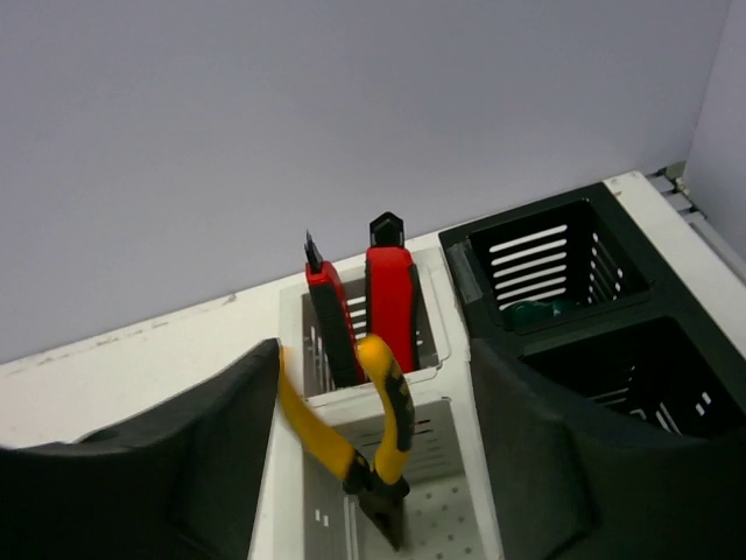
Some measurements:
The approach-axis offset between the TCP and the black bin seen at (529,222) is 13.1 centimetres.
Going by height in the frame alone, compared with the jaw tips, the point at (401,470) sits lower.
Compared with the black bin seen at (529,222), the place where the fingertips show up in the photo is lower.
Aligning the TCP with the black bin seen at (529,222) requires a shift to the right.
